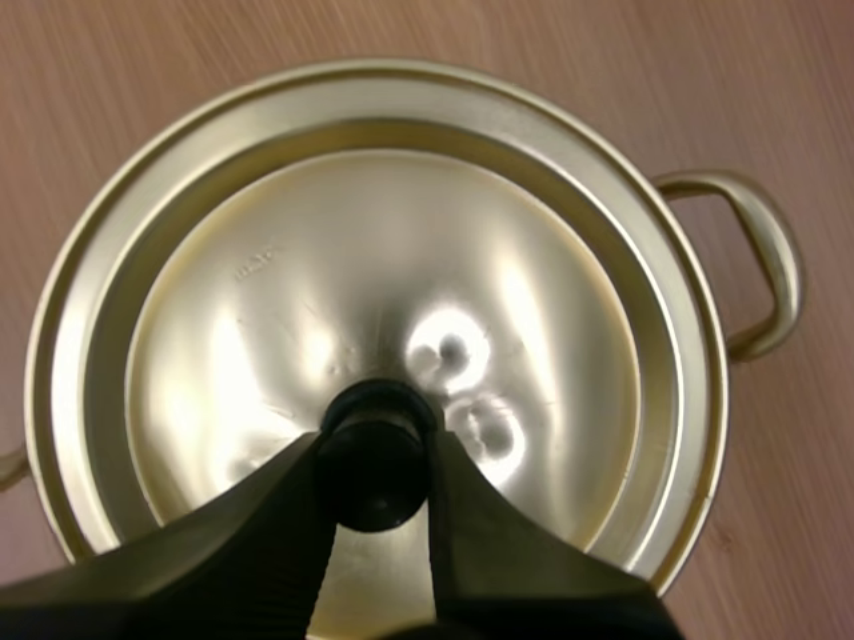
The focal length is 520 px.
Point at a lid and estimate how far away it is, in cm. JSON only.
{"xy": [348, 223], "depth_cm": 13.6}
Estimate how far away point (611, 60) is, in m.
0.21
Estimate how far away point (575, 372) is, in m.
0.14
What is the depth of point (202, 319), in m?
0.14
